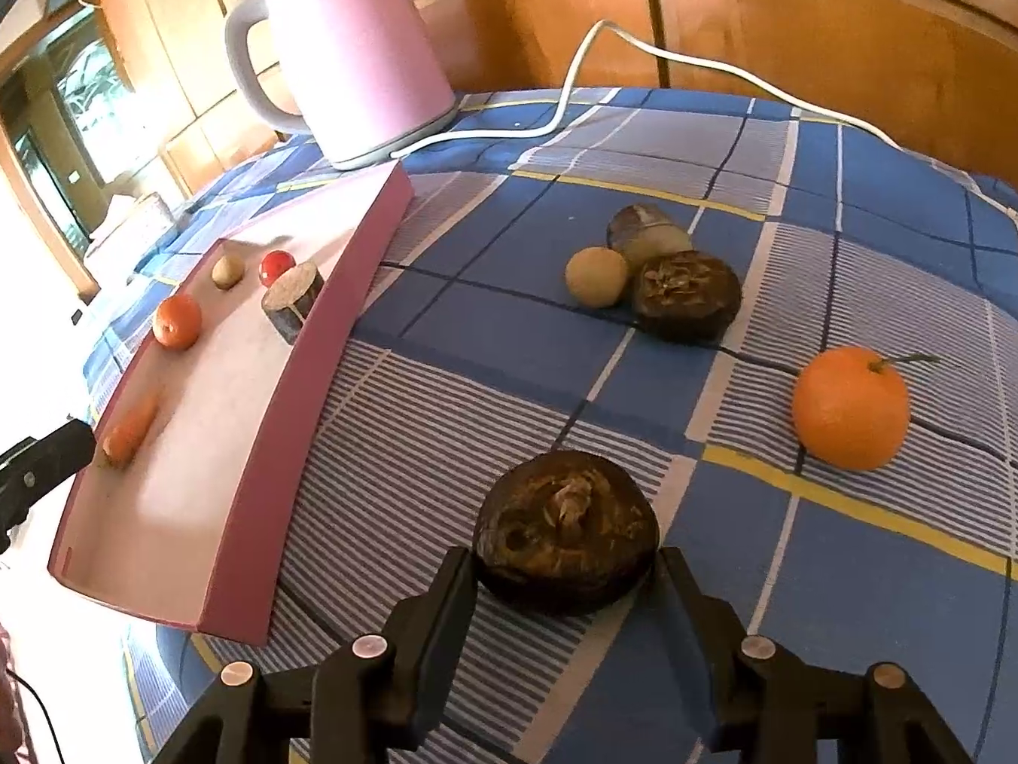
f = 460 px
(1) After a quarter turn counterclockwise, is the dark brown wrinkled fruit at pixel (x=565, y=539) below or above the orange at pixel (x=850, y=399)?
Solution: below
(2) From the camera's view, which side of the dark brown wrinkled fruit at pixel (x=565, y=539) should you push, left or right, to slide it toward the orange at pixel (x=850, y=399)?
Solution: left
(3) Consider two claims. First: the dark brown wrinkled fruit at pixel (x=565, y=539) is farther from the lens than the small yellow fruit at pixel (x=595, y=273). Second: the small yellow fruit at pixel (x=595, y=273) is farther from the lens than the dark brown wrinkled fruit at pixel (x=565, y=539). Which one is correct, the first claim or the second claim?
Solution: the second claim
(4) If a function returns true when its first argument is nearer the camera, does `check(the small yellow fruit at pixel (x=595, y=273), the dark brown wrinkled fruit at pixel (x=565, y=539))` return true?
Solution: no
(5) If this photo were rotated 180 degrees, which would then sit nearer the bottom edge, the dark round fruit at pixel (x=687, y=294) or the dark brown wrinkled fruit at pixel (x=565, y=539)?
Solution: the dark round fruit
(6) In OpenGL-style texture coordinates with v = 0 at the bottom of the image, which has the greater v, the dark brown wrinkled fruit at pixel (x=565, y=539) or the small yellow fruit at pixel (x=595, y=273)?
Solution: the small yellow fruit
